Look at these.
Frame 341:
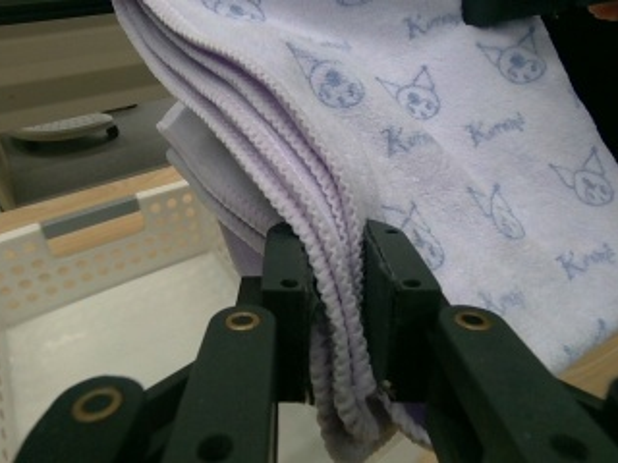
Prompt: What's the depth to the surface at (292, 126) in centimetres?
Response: 10.0

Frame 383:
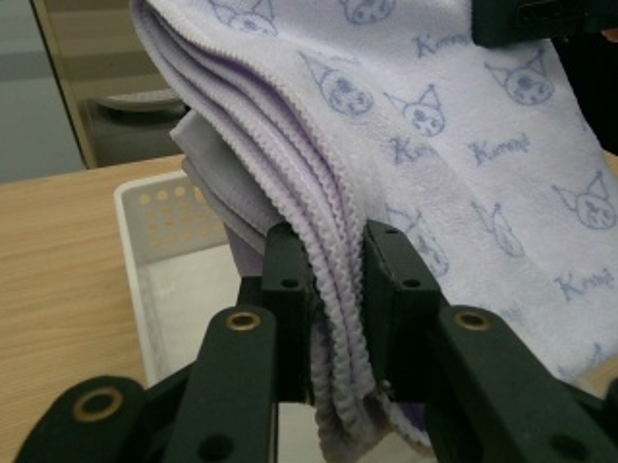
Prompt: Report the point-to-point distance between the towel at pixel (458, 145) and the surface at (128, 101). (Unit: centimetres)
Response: 187.0

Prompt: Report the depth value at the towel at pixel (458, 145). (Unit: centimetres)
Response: 17.6

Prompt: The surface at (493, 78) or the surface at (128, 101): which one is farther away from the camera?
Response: surface at (128, 101)

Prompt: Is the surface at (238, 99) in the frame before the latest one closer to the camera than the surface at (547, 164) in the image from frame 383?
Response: Yes

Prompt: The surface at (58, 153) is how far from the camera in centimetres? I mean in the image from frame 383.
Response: 131.5

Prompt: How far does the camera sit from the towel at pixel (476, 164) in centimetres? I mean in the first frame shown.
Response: 17.0

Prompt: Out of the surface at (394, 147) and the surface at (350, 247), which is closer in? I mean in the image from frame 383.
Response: surface at (350, 247)

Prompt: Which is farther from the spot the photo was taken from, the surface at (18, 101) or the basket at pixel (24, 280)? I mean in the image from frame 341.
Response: surface at (18, 101)

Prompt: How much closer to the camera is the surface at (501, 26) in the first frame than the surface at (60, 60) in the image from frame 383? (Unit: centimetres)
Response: 99.5

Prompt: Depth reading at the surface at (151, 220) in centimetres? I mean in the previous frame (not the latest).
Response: 37.4

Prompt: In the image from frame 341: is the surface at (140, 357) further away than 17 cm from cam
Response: Yes

